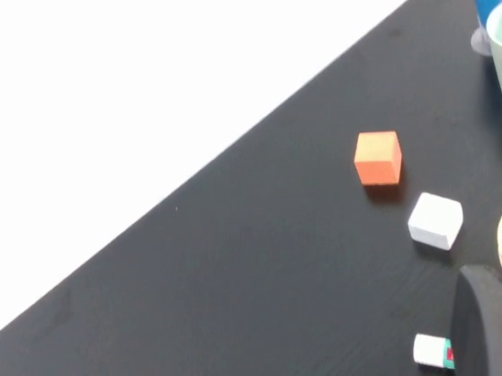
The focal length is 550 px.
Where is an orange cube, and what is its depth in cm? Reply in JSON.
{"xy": [379, 155], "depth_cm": 50.9}
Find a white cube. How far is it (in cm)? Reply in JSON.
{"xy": [436, 219], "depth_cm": 45.8}
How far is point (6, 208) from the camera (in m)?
0.534
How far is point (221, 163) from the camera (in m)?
0.643
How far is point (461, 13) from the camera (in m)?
0.671
